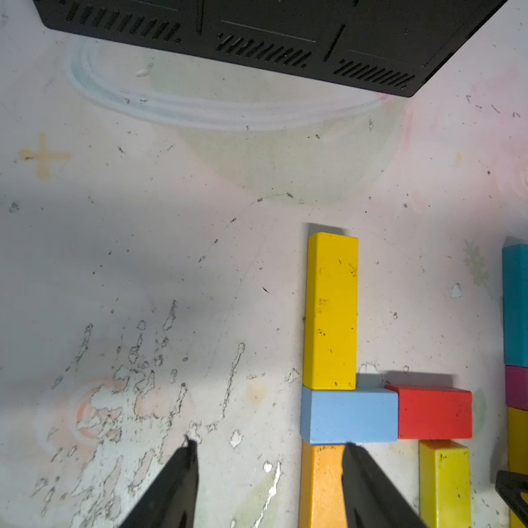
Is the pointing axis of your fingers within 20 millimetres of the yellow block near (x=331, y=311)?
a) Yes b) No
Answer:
b)
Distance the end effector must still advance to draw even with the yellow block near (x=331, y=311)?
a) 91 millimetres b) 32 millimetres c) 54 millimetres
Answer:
a)
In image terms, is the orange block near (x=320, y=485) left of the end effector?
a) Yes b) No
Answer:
b)
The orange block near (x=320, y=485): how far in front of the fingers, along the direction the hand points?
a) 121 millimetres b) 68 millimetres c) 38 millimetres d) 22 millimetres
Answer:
c)
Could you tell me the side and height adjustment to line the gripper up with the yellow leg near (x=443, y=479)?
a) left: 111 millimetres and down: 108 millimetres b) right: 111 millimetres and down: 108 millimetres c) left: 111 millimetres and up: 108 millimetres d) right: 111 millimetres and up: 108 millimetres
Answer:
b)
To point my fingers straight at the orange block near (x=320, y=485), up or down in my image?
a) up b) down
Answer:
b)
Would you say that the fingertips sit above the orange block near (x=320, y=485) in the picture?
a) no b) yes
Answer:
b)
